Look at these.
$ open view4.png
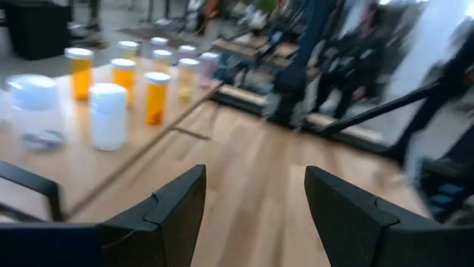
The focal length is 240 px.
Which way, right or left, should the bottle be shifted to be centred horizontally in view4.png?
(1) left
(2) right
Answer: (2) right
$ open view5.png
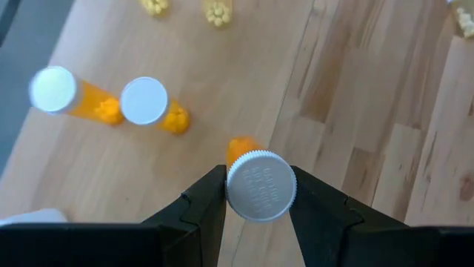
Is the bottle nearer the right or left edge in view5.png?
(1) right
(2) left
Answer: (2) left
